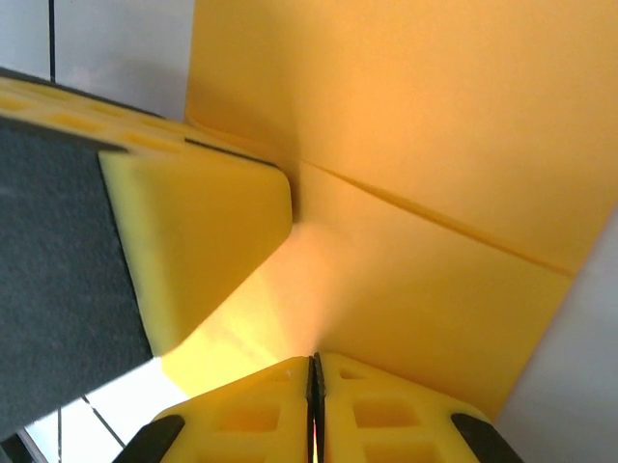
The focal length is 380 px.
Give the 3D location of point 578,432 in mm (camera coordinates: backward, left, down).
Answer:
(-64, -46, 34)

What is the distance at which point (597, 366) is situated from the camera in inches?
2.38

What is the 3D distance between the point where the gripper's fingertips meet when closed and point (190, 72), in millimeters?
83

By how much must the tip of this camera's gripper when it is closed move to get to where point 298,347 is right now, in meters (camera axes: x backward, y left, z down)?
(-0.004, 0.005, -0.006)

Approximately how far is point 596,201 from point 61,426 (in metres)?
0.28

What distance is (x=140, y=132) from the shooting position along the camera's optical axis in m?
0.07

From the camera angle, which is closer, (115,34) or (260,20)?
(260,20)

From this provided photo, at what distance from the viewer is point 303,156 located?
84 millimetres

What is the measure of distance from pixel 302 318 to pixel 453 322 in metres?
0.04

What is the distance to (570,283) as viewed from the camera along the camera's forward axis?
0.197 feet

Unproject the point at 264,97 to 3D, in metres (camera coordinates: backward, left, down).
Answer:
(-0.087, 0.010, -0.031)

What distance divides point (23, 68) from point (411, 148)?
0.16 metres

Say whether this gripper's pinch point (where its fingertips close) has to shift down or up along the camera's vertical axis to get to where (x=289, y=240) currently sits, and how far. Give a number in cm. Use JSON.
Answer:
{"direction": "up", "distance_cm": 3.3}

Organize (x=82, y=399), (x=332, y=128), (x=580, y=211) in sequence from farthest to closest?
(x=82, y=399), (x=332, y=128), (x=580, y=211)

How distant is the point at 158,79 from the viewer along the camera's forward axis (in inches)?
4.15

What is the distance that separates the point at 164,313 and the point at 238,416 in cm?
2.5

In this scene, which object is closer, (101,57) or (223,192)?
(223,192)

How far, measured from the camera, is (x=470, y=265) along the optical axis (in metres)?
0.07

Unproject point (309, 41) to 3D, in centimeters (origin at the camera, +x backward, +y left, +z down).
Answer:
(-7.7, 0.0, -3.9)

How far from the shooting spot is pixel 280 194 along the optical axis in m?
0.08

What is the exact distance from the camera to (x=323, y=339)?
92 millimetres

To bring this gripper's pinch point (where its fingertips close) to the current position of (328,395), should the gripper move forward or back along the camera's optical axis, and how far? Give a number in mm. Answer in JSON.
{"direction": "back", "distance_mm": 24}

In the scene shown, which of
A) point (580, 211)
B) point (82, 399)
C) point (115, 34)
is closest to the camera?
point (580, 211)

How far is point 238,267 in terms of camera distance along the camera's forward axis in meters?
0.07

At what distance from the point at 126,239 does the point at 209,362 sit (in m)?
0.08

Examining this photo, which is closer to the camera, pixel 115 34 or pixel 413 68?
pixel 413 68

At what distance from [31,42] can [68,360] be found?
13.9 cm
